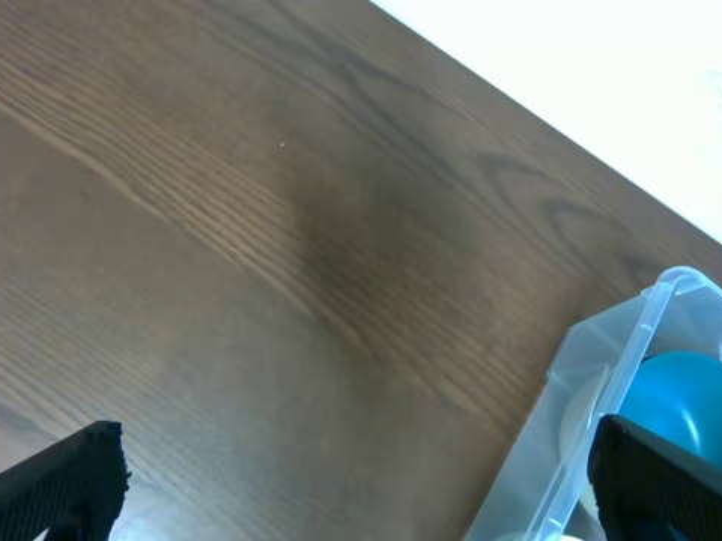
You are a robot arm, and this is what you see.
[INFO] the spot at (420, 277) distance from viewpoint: 0.482 m
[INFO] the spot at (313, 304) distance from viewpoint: 0.447 m
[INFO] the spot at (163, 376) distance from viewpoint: 0.397 m
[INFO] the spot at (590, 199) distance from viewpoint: 0.564 m
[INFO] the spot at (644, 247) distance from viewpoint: 0.564 m
